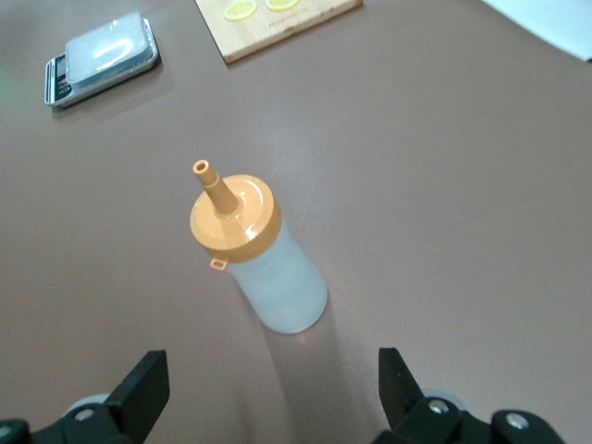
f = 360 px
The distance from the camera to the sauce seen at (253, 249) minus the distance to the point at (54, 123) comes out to -380 mm.
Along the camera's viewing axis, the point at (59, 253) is 438 mm out.
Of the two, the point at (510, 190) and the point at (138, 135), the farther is the point at (138, 135).
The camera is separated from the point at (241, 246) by 201 mm.
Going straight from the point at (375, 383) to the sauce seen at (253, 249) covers 168 mm.
